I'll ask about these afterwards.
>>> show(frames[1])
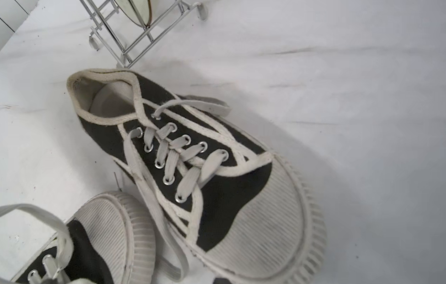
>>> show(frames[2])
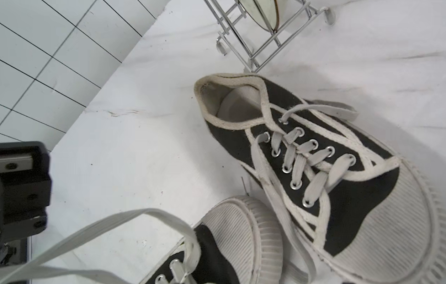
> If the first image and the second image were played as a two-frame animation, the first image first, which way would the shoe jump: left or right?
right
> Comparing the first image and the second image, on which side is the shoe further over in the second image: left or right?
right
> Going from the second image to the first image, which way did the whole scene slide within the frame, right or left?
left
